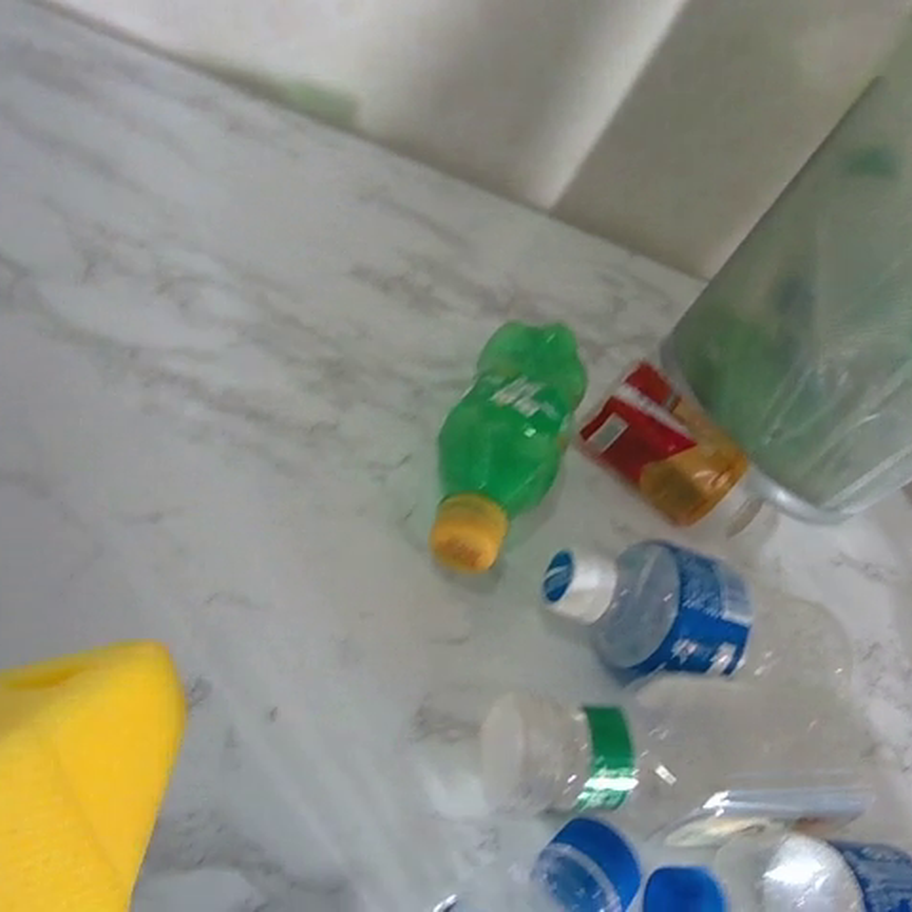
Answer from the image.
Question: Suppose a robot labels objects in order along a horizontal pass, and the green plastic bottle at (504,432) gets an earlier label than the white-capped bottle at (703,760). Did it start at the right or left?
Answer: Left

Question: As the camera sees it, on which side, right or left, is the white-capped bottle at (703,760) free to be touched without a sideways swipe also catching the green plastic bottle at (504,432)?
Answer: Right

